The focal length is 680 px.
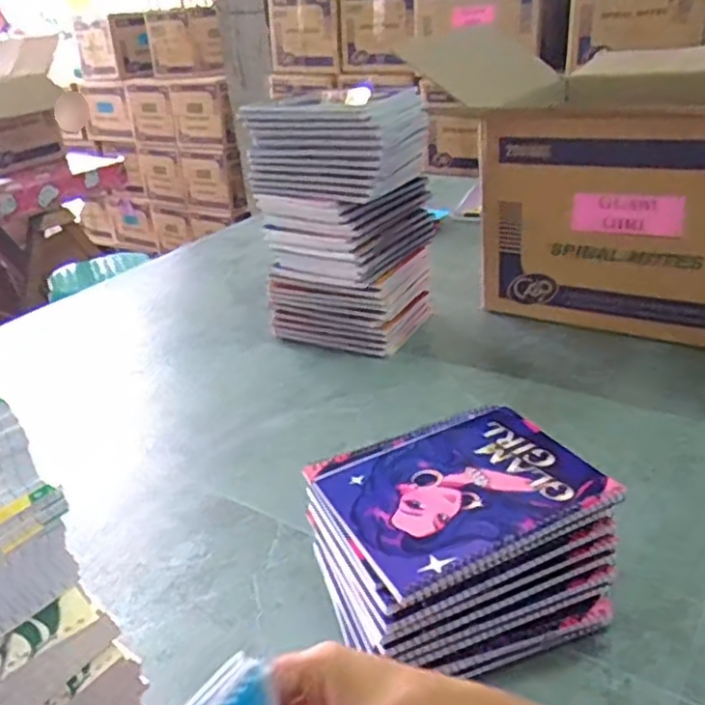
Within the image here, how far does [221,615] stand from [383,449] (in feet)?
0.662

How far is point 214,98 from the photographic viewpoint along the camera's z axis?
276.0 cm

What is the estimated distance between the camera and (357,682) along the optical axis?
0.364 metres

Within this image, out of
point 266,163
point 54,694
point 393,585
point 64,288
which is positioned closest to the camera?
point 54,694

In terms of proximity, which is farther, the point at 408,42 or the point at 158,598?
the point at 408,42

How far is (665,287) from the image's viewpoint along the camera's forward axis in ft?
3.039

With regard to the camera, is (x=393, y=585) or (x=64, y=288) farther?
(x=64, y=288)

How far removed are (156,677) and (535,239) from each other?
73.3cm

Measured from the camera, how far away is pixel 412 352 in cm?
98.7

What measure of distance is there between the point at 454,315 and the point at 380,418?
1.029ft

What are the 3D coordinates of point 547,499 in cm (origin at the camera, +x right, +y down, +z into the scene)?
(14.8, 11.2, 51.9)

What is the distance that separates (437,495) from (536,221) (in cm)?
55.8

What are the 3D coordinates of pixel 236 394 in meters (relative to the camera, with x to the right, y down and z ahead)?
(-0.162, 0.059, 0.951)

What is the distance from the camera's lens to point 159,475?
77.7 centimetres

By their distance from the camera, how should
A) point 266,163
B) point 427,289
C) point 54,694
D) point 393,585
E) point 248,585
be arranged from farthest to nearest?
point 427,289 > point 266,163 > point 248,585 > point 393,585 > point 54,694

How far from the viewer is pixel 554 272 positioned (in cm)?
99.3

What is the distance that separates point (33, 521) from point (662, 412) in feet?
2.348

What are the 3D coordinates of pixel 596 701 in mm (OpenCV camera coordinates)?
(177, 253, 495)

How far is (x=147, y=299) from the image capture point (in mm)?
1439

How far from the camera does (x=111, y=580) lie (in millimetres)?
643

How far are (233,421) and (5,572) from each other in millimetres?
587

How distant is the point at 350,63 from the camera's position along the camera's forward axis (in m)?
2.663

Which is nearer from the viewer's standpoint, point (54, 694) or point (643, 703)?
point (54, 694)
